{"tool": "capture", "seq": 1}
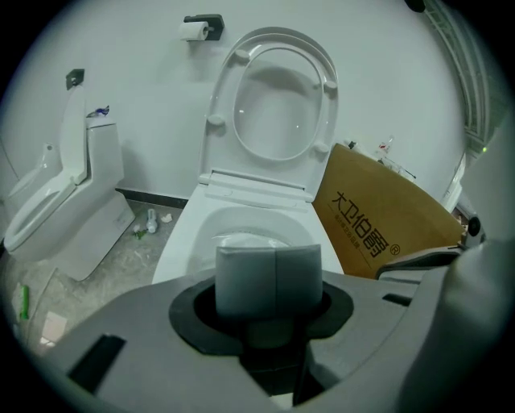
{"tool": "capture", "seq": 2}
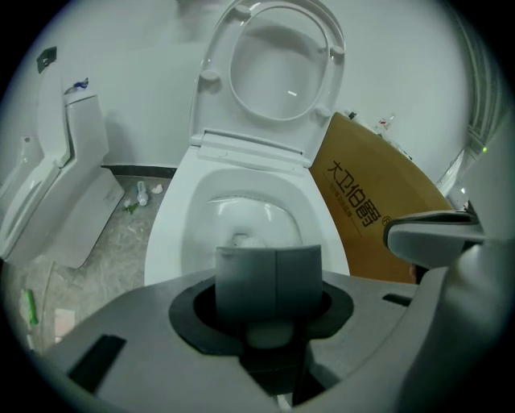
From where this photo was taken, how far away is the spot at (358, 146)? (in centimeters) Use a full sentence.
From the viewpoint of this photo, the spot at (358, 146) is 39.4 cm away.
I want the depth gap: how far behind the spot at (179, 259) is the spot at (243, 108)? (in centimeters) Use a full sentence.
The distance from the camera to the spot at (243, 108) exceeds that to the spot at (179, 259) by 11.3 cm.
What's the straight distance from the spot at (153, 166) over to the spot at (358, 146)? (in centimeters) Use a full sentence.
As the crow flies, the spot at (153, 166) to the spot at (358, 146) is 114.9 cm.
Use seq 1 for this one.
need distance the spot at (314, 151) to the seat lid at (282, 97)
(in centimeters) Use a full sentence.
Measured in 3D, the distance from the spot at (314, 151) to the seat lid at (282, 97) is 19.8 cm.
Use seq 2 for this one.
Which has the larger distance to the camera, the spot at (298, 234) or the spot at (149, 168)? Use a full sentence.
In terms of distance to the camera, between the spot at (298, 234) and the spot at (149, 168) the larger belongs to the spot at (149, 168).
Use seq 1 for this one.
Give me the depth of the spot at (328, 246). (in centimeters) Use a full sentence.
The distance between the lens and the spot at (328, 246) is 26.3 cm.
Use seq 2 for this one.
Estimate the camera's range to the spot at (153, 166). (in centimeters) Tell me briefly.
The spot at (153, 166) is at a depth of 64.8 cm.
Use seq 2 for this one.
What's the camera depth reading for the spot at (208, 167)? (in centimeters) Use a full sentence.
The range from the camera to the spot at (208, 167) is 26.7 cm.
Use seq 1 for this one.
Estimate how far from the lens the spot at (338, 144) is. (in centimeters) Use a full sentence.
Relative to the camera, the spot at (338, 144) sits at a depth of 57.2 cm.
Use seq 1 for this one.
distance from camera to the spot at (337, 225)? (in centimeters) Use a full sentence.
The estimated depth of the spot at (337, 225) from the camera is 51.3 cm.
